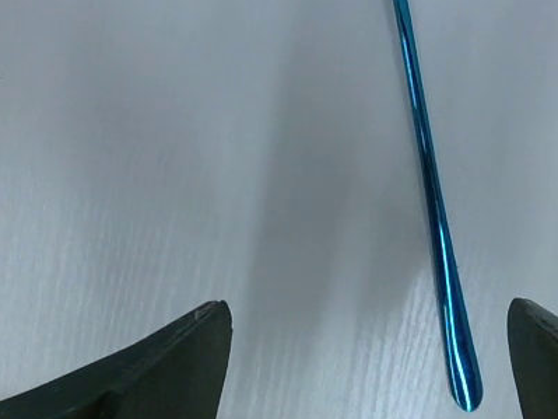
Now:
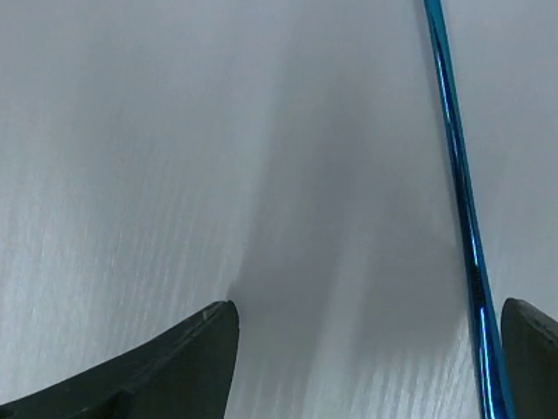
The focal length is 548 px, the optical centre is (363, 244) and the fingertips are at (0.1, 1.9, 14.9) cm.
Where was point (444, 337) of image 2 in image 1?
[409, 288]
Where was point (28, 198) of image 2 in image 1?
[23, 201]
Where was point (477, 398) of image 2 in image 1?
[442, 345]
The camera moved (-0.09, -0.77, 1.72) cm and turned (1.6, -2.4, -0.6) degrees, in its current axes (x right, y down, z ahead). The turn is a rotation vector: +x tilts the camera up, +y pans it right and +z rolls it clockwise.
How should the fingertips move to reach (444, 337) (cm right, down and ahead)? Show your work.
Match in image 1: (409, 288)
Lens distortion: small
Without the rotation = (409, 288) rotated by (-1.6, 2.4, 0.6) degrees = (432, 304)
Shift in y = 304 - 337 = -33 px
Pixels from centre = 304 - 244 = 60 px
Depth = (focal length · move down - pixels from centre · move ahead) / shift = (548 · (-0.77) - 60 · 1.72) / (-33) = (-421.96 - 103.2) / (-33) = -525.16 / (-33) = 15.9 cm
Right of the camera = (x - centre x) · depth / focal length = (444 - 363) · 15.9 / 548 = 2.4 cm
Down from the camera = (y - centre y) · depth / focal length = (337 - 244) · 15.9 / 548 = 2.7 cm
Offset = (right, down, depth) - fingertips = (2.4, 2.7, 15.9) - (0.1, 1.9, 14.9) = (2.3, 0.8, 1.0) cm
Is that point where the fingertips would close? maybe
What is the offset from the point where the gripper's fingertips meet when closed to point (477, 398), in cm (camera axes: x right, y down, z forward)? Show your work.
Match in image 1: (442, 345)
Lens distortion: small
Without the rotation = (442, 345) rotated by (-1.6, 2.4, 0.6) degrees = (465, 363)
Shift in y = 363 - 398 = -35 px
Pixels from centre = 363 - 244 = 119 px
Depth = (focal length · move down - pixels from centre · move ahead) / shift = (548 · (-0.77) - 119 · 1.72) / (-35) = (-421.96 - 204.68) / (-35) = -626.64 / (-35) = 17.9 cm
Right of the camera = (x - centre x) · depth / focal length = (477 - 363) · 17.9 / 548 = 3.7 cm
Down from the camera = (y - centre y) · depth / focal length = (398 - 244) · 17.9 / 548 = 5.0 cm
Offset = (right, down, depth) - fingertips = (3.7, 5.0, 17.9) - (0.1, 1.9, 14.9) = (3.6, 3.1, 3.0) cm
Is that point where the fingertips would close? no
